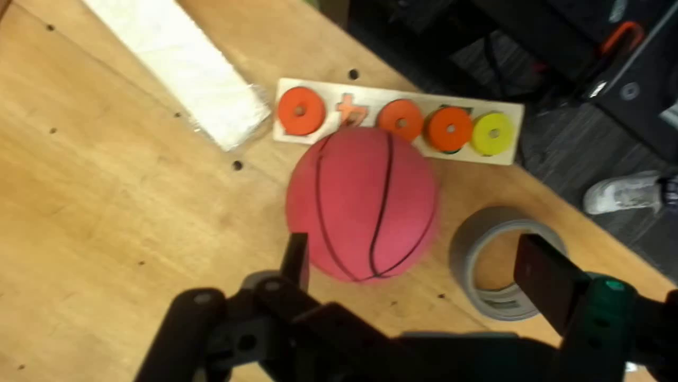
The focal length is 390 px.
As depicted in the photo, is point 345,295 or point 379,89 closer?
point 379,89

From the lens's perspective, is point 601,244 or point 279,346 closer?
point 279,346

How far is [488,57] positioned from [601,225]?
2.306 ft

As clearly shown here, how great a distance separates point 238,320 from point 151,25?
0.291 metres

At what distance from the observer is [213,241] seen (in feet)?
1.230

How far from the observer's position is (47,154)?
1.176ft

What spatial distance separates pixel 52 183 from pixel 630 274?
564 mm

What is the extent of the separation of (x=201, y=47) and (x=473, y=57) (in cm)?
106.4

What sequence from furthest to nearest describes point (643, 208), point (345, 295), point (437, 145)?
point (643, 208), point (345, 295), point (437, 145)

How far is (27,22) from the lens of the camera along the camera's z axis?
0.338m

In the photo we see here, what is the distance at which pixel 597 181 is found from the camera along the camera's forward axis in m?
1.297

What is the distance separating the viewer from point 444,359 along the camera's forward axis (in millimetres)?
87

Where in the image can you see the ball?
(359, 205)

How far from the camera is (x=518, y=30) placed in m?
0.466

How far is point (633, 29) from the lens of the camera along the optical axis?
1.455 feet

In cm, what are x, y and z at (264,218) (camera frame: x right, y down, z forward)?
(-7.3, 2.5, 37.1)

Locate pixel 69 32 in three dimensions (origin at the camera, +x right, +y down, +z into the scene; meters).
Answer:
(-0.237, -0.140, 0.339)

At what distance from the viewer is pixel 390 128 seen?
1.061 feet
